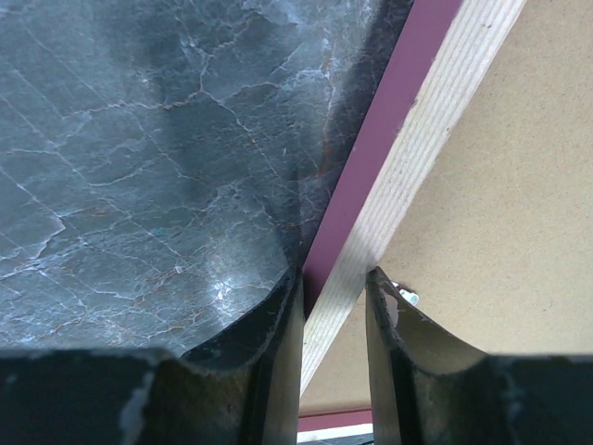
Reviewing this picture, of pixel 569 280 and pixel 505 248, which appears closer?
pixel 505 248

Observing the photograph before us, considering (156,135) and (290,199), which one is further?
(290,199)

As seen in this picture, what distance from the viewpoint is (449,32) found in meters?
0.087

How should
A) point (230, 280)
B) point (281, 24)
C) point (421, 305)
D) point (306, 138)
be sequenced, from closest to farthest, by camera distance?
1. point (281, 24)
2. point (306, 138)
3. point (230, 280)
4. point (421, 305)

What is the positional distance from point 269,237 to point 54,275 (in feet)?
0.226

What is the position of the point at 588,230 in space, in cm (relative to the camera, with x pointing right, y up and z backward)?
(13.1, -0.4, -16.5)

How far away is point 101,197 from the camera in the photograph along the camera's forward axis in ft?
0.393

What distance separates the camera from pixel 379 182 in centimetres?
11.0

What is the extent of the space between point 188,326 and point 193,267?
0.117 ft

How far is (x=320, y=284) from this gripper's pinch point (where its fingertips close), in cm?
1.4

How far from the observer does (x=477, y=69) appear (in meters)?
0.095

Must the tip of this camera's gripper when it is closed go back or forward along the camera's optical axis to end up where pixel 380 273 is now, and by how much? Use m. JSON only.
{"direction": "back", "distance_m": 0.020}

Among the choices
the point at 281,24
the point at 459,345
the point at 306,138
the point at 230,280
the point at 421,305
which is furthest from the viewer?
the point at 421,305

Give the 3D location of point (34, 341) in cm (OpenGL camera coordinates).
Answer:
(-9.5, -4.3, -15.6)

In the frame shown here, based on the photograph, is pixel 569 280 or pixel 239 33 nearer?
pixel 239 33

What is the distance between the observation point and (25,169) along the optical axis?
0.362 ft

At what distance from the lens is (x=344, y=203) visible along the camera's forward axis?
4.86 inches

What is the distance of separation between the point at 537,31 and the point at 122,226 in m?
0.132

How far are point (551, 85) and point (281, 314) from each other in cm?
10.5

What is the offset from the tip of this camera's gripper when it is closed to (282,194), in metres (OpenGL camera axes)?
(-0.019, 0.028, 0.018)

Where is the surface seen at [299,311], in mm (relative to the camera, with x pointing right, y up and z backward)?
(1, -26, -119)

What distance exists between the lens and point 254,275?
0.154m

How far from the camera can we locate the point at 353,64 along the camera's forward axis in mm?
105

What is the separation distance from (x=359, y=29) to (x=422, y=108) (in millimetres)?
25

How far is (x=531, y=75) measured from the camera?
111mm

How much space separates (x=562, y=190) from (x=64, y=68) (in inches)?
6.47

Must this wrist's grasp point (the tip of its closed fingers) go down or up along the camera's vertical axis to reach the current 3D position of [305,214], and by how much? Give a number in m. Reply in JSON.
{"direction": "up", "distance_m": 0.022}
